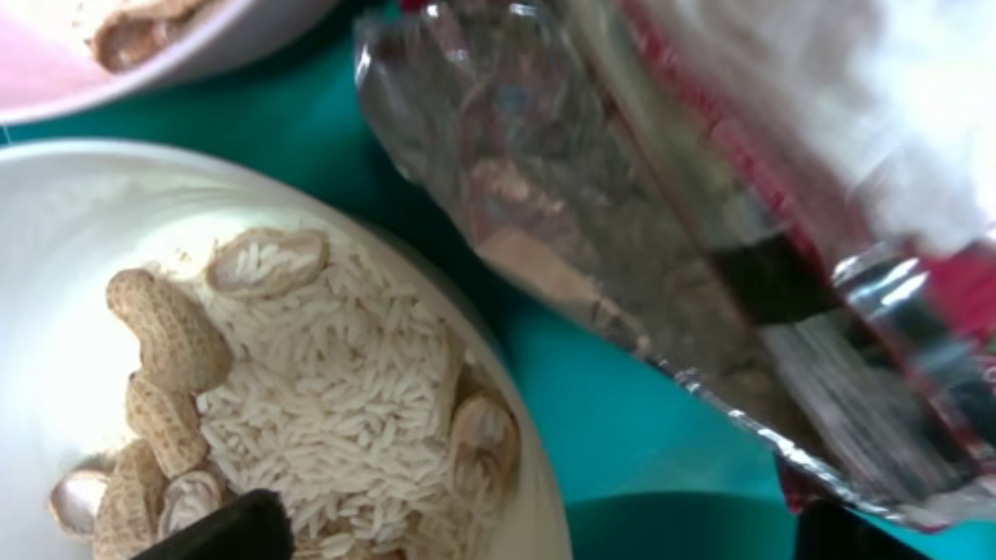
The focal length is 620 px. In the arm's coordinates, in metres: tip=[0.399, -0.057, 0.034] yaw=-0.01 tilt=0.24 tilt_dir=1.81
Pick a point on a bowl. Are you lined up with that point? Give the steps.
Bowl: pixel (59, 210)
Where the gripper would land: (549, 427)
Error right in the image ≈ -0.072 m
Error up in the image ≈ 0.047 m
Image right, in the arm's axes = (cos(yaw), sin(yaw)) = (cos(-0.01), sin(-0.01)) = (1.000, -0.010)
Image up, in the arm's axes = (-sin(yaw), cos(yaw)) = (0.010, 1.000)
Move = error right × image right + error up × image up = -0.072 × (1.000, -0.010) + 0.047 × (0.010, 1.000) = (-0.072, 0.048) m
New position = tip + move = (0.399, -0.057) + (-0.072, 0.048) = (0.327, -0.009) m
Distance to move = √((-0.072)² + 0.048²) = 0.087 m
Lined up (within 0.02 m)? 0.087 ≥ 0.02, so no
